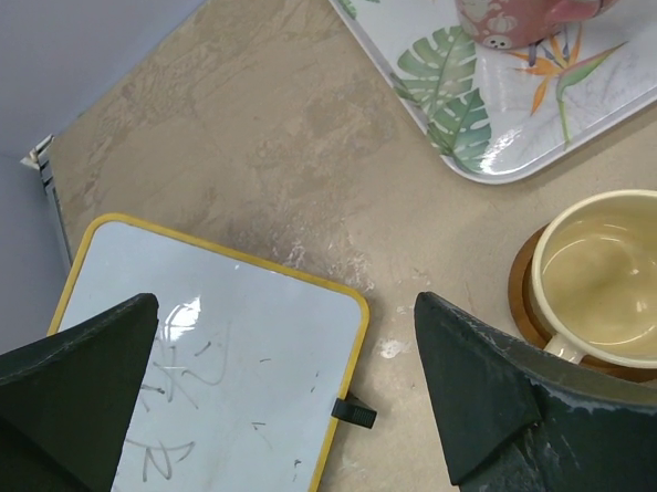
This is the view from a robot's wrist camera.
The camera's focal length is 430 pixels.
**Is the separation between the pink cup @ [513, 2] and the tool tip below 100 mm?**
no

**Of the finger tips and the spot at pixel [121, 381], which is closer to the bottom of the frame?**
the spot at pixel [121, 381]

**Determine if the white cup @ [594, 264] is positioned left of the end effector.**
no

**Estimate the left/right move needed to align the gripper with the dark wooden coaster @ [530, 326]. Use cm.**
right 15.5 cm

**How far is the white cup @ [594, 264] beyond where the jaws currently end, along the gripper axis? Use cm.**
8.2 cm

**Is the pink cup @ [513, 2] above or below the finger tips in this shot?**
above

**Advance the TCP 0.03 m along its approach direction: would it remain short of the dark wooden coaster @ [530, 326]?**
yes

